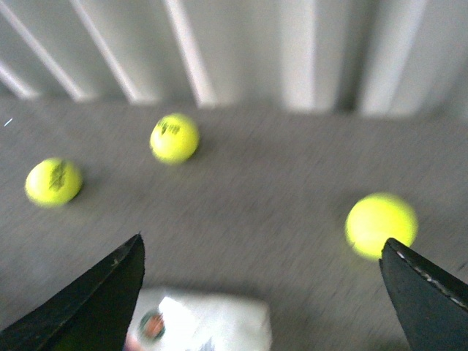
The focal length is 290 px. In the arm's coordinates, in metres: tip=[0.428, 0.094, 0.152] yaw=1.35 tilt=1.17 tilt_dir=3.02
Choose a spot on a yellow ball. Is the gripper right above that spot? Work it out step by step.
Yellow ball: at (174, 139)
Where the gripper would land: (291, 341)
Offset right in the image ≈ -0.138 m
Offset up in the image ≈ 0.252 m
Image right, in the arm's axes = (cos(yaw), sin(yaw)) = (cos(1.35), sin(1.35)) = (0.219, 0.976)
Image up, in the arm's axes = (-sin(yaw), cos(yaw)) = (-0.976, 0.219)
Move = offset right * image right + offset up * image up = -0.138 * (0.219, 0.976) + 0.252 * (-0.976, 0.219) = (-0.276, -0.080) m
Target = tip + move = (0.428, 0.094) + (-0.276, -0.080) = (0.152, 0.014) m
Distance to move = sqrt((-0.276)^2 + (-0.080)^2) = 0.287 m
Lined up (within 0.02 m)? 0.287 >= 0.02, so no
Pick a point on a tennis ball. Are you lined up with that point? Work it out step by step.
Tennis ball: at (54, 182)
Where the gripper would land: (291, 341)
Offset right in the image ≈ -0.314 m
Offset up in the image ≈ 0.198 m
Image right, in the arm's axes = (cos(yaw), sin(yaw)) = (cos(1.35), sin(1.35)) = (0.219, 0.976)
Image up, in the arm's axes = (-sin(yaw), cos(yaw)) = (-0.976, 0.219)
Move = offset right * image right + offset up * image up = -0.314 * (0.219, 0.976) + 0.198 * (-0.976, 0.219) = (-0.262, -0.263) m
Target = tip + move = (0.428, 0.094) + (-0.262, -0.263) = (0.166, -0.169) m
Distance to move = sqrt((-0.262)^2 + (-0.263)^2) = 0.371 m
Lined up (within 0.02 m)? 0.371 >= 0.02, so no
